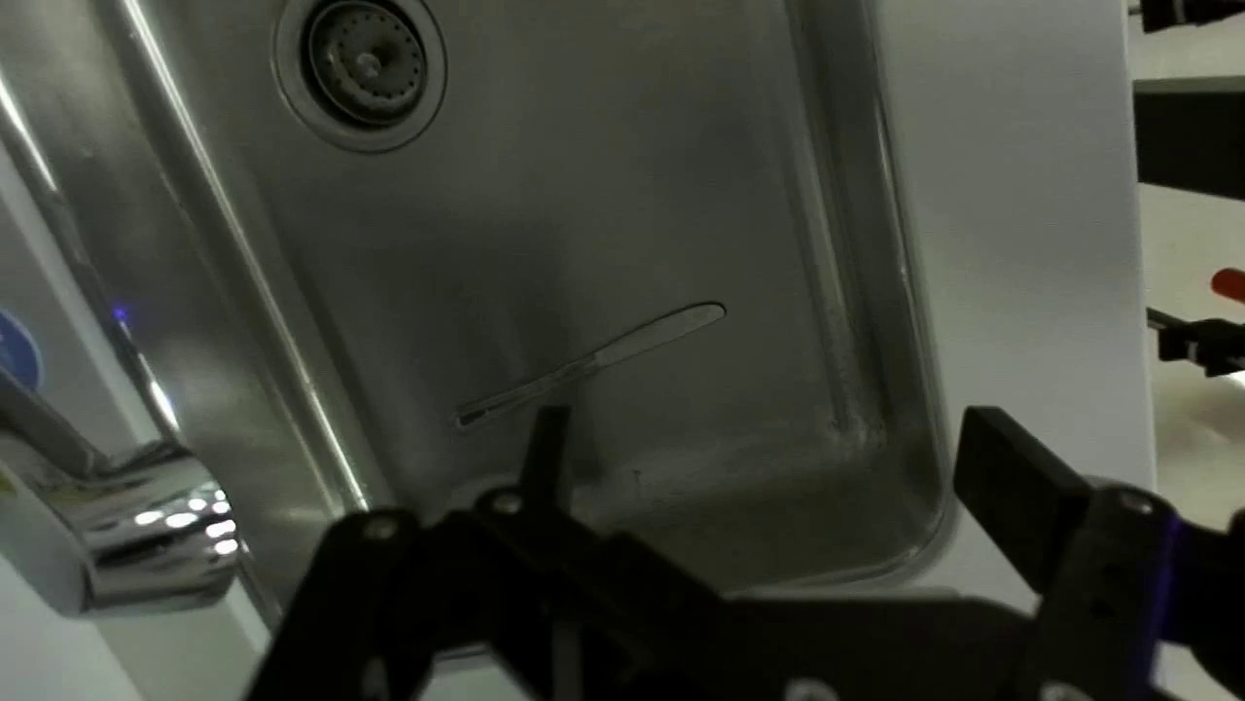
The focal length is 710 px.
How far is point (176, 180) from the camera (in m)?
0.46
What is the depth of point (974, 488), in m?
0.15
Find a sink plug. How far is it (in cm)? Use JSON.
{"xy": [367, 64], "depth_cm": 48.2}
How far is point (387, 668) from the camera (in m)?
0.09
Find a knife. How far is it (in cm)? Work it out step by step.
Position in the image: (623, 350)
Edge pixels: (455, 420), (722, 304)
Apparent span = √((722 − 455)² + (420 − 304)²) = 291 px
Actual span ≈ 22.5 cm
Distance from the camera = focal length × actual span / apparent span = 710 × 22.5 / 291 = 54.9 cm
